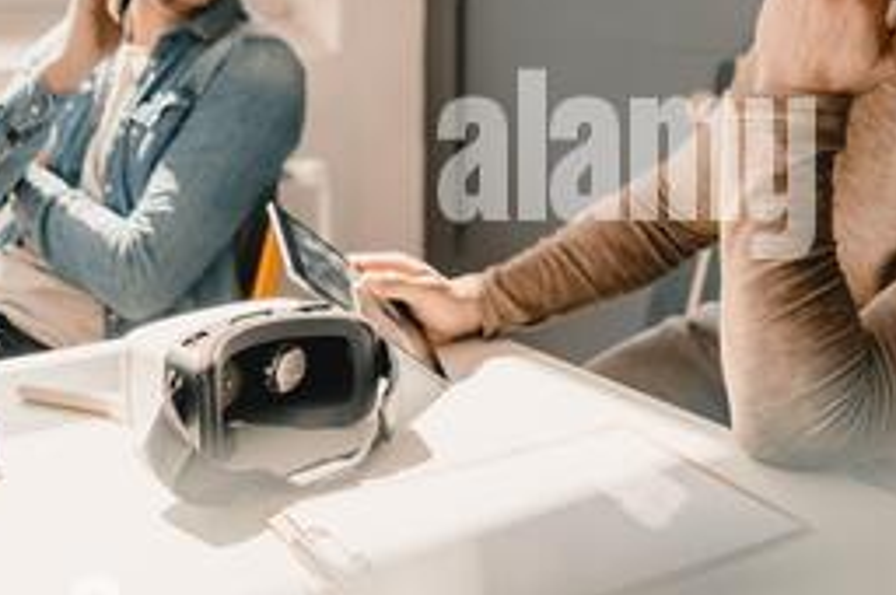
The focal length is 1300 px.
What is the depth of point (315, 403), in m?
1.029
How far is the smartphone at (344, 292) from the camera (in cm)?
131.3
